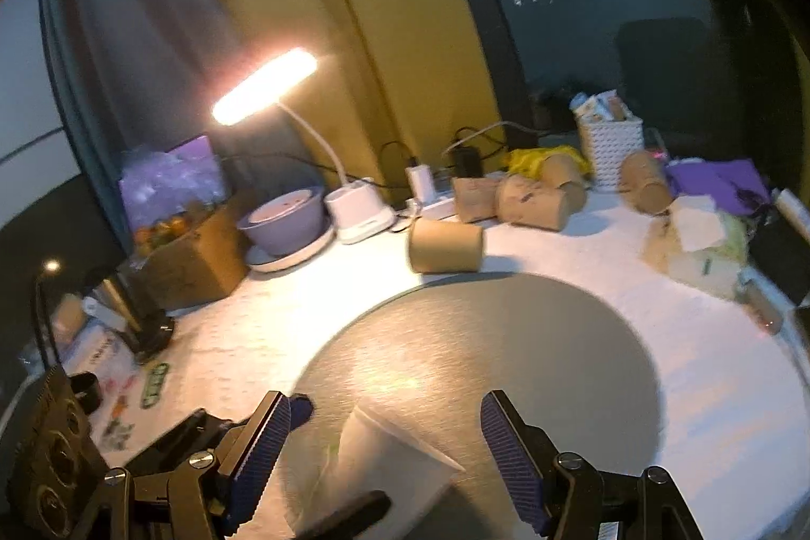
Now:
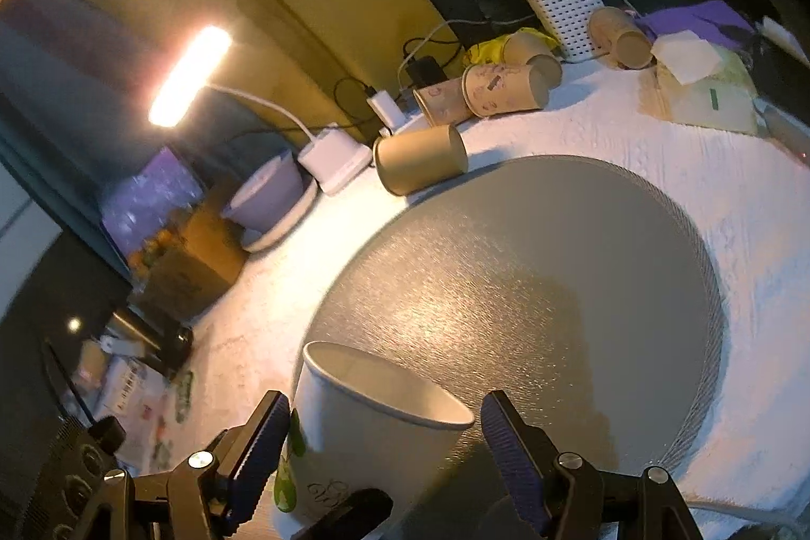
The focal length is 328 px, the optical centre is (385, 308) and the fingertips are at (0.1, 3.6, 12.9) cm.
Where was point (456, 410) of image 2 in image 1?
[444, 457]
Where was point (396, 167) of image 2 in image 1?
[424, 249]
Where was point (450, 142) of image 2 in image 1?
[476, 243]
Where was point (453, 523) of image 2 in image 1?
out of view
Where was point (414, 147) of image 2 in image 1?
[445, 237]
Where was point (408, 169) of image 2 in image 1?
[433, 254]
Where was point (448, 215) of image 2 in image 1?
[456, 306]
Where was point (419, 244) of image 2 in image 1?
[425, 323]
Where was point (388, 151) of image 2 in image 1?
[421, 232]
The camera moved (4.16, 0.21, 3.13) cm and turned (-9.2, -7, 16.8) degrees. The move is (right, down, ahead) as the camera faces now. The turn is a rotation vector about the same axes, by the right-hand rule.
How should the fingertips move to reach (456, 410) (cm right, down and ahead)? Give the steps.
Same point in image 1: (444, 457)
Lens distortion: too large to triangulate
Depth ≈ 13.3 cm
Right of the camera ≈ 3.1 cm
Down from the camera ≈ 4.3 cm
Offset = (right, down, depth) - fingertips = (3.1, 4.3, 13.3) - (0.1, 3.6, 12.9) = (3.0, 0.7, 0.4) cm
Between the fingers? maybe
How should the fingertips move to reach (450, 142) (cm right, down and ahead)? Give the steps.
Same point in image 1: (476, 243)
Lens distortion: too large to triangulate
Depth ≈ 26.5 cm
Right of the camera ≈ 5.9 cm
Down from the camera ≈ -15.1 cm
Offset = (right, down, depth) - fingertips = (5.9, -15.1, 26.5) - (0.1, 3.6, 12.9) = (5.8, -18.7, 13.6) cm
Between the fingers? no
